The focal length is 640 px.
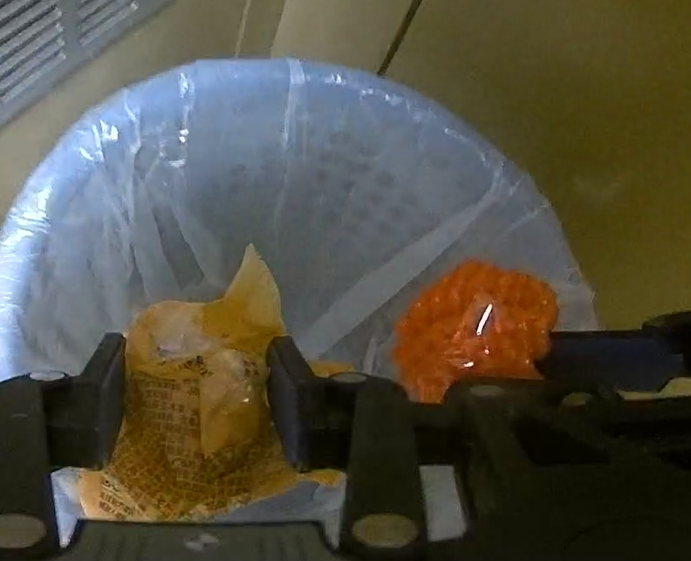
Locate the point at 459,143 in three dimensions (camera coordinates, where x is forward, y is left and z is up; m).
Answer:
(0.282, -0.053, 0.061)

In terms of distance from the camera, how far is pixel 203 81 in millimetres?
250

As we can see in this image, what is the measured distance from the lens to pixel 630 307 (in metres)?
0.354

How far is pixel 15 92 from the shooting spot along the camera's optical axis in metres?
0.187

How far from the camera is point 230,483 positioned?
0.136m

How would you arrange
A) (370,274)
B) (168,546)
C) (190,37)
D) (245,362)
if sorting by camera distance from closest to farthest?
(168,546)
(245,362)
(190,37)
(370,274)

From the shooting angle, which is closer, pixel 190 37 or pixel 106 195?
pixel 106 195

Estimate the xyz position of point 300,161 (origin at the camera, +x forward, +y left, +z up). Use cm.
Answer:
(30.2, 2.1, 5.7)

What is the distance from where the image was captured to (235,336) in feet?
0.485

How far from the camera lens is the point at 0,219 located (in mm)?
237

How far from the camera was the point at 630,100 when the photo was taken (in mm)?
267

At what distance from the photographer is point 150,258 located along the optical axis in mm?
301

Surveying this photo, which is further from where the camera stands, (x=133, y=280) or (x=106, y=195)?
(x=133, y=280)

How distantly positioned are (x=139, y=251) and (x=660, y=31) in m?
0.258

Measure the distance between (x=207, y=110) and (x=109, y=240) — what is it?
0.071 meters

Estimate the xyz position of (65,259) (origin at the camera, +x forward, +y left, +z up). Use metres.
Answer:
(0.236, 0.111, 0.007)

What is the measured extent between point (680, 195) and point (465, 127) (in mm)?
117

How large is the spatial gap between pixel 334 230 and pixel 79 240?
0.459ft

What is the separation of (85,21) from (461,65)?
0.194 meters

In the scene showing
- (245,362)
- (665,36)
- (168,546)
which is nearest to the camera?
(168,546)

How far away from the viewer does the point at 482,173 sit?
28.3 cm

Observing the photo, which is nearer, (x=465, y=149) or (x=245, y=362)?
(x=245, y=362)

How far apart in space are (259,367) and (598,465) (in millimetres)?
85
